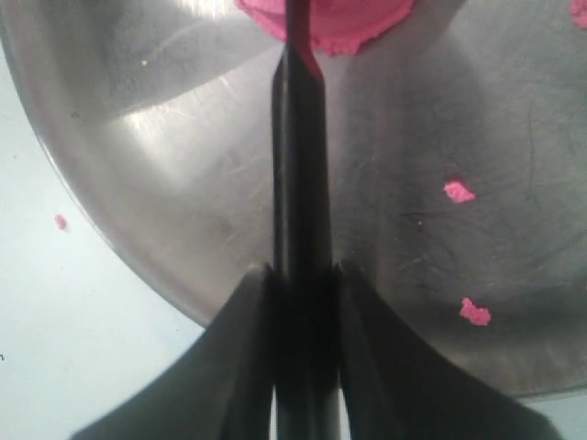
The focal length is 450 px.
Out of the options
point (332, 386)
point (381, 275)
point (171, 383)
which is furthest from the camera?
point (381, 275)

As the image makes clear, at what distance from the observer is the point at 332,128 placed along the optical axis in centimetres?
13.9

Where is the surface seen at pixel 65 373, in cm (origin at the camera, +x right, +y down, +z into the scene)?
(-9.9, 7.6, 19.9)

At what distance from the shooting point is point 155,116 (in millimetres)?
155

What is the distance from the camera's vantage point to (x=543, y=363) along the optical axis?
12.7 centimetres

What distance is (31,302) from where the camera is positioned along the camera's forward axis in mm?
198

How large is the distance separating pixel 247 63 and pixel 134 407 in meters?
0.105

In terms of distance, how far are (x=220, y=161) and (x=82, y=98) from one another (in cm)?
5.5

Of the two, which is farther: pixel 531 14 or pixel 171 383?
pixel 531 14

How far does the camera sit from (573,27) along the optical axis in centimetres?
11.6

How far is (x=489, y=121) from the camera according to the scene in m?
0.126

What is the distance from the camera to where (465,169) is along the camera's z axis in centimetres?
13.0

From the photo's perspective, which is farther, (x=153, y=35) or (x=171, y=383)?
(x=153, y=35)

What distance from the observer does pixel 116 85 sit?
157mm

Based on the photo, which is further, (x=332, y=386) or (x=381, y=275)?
(x=381, y=275)

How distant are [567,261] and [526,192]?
0.022 m

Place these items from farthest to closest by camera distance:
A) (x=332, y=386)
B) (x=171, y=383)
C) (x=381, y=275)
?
(x=381, y=275), (x=332, y=386), (x=171, y=383)

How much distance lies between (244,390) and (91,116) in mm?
117

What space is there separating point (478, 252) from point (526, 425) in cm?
8.3

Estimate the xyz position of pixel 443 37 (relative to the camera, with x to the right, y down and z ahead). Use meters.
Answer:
(0.042, -0.045, 0.126)

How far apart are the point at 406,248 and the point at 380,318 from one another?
53 mm

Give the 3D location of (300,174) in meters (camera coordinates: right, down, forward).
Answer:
(0.002, -0.006, 0.102)

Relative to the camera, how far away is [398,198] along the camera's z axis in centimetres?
13.7
